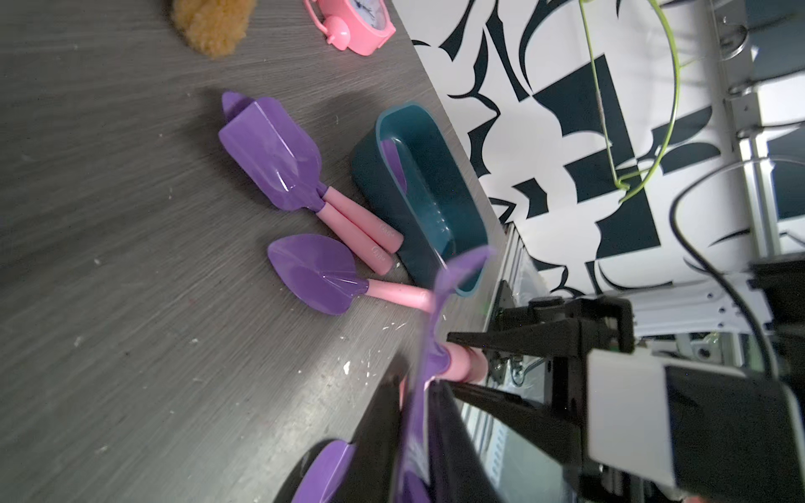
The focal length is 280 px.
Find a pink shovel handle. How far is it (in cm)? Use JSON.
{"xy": [373, 226], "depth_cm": 31.9}
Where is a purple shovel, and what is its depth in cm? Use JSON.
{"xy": [311, 260], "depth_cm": 26.4}
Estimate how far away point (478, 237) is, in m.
0.465
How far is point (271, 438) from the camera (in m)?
0.213
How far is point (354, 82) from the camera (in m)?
0.404
